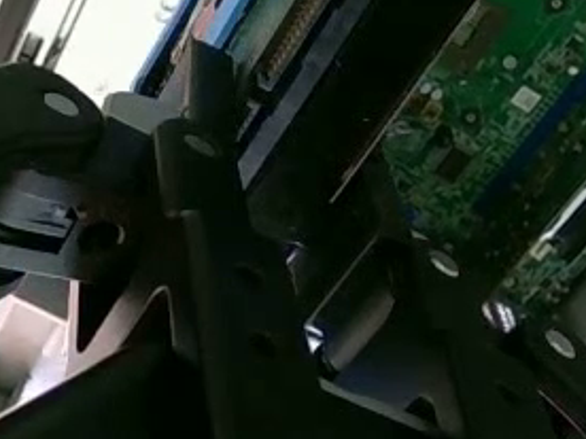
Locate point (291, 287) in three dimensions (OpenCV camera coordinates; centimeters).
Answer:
(0.0, 0.7, 9.4)

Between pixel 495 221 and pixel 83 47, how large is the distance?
26.3 cm

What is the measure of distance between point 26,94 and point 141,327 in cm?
3.4

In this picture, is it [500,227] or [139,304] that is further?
[500,227]

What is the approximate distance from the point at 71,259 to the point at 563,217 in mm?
360

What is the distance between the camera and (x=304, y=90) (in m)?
0.13

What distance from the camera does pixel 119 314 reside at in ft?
0.34

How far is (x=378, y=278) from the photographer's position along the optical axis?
12.4 cm

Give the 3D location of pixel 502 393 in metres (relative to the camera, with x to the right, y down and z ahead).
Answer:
(0.023, 0.019, 0.098)

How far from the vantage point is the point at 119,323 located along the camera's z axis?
0.10 metres

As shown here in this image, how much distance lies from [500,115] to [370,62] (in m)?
0.36

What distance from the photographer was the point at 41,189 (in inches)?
4.00

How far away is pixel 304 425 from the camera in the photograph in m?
0.08

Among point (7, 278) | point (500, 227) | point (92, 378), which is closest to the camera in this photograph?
point (92, 378)

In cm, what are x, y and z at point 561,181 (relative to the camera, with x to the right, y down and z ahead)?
(13.4, -2.0, 43.7)

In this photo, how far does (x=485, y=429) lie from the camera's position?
0.293 feet

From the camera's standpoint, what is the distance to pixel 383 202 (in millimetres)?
134

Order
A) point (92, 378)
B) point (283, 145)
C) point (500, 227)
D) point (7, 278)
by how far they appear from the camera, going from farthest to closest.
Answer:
point (500, 227) → point (283, 145) → point (7, 278) → point (92, 378)

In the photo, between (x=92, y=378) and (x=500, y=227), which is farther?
(x=500, y=227)

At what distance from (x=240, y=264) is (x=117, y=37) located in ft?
0.76

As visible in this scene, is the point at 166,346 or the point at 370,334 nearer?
the point at 166,346

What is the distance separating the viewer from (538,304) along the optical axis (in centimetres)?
54.2

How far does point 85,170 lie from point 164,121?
0.054 feet
